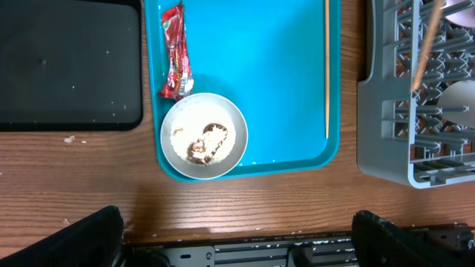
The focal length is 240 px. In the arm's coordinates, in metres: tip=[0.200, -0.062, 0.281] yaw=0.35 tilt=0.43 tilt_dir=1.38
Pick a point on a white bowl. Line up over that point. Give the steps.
White bowl: at (194, 170)
Going straight down, the gripper lands at: (195, 141)
Offset right in the image: about -0.003 m
Offset up in the image: about -0.041 m
Image right, in the arm's axes = (cos(yaw), sin(yaw)) = (cos(0.35), sin(0.35)) = (0.939, 0.343)
Image up, in the arm's axes = (-sin(yaw), cos(yaw)) = (-0.343, 0.939)
Move = offset right * image right + offset up * image up = -0.003 * (0.939, 0.343) + (-0.041) * (-0.343, 0.939) = (0.011, -0.040) m
New position = tip + move = (0.200, -0.062) + (0.011, -0.040) = (0.211, -0.102) m
Distance to move = sqrt(0.011^2 + (-0.040)^2) = 0.041 m
Lined up already (within 0.02 m)? 0.041 >= 0.02, so no
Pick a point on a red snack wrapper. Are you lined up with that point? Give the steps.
Red snack wrapper: at (177, 88)
Going straight down, the gripper lands at: (195, 141)
Offset right in the image: about -0.025 m
Offset up in the image: about 0.074 m
Image right, in the arm's axes = (cos(yaw), sin(yaw)) = (cos(0.35), sin(0.35)) = (0.939, 0.343)
Image up, in the arm's axes = (-sin(yaw), cos(yaw)) = (-0.343, 0.939)
Move = offset right * image right + offset up * image up = -0.025 * (0.939, 0.343) + 0.074 * (-0.343, 0.939) = (-0.049, 0.061) m
New position = tip + move = (0.200, -0.062) + (-0.049, 0.061) = (0.151, -0.001) m
Distance to move = sqrt((-0.049)^2 + 0.061^2) = 0.078 m
Lined up (within 0.02 m)? 0.078 >= 0.02, so no
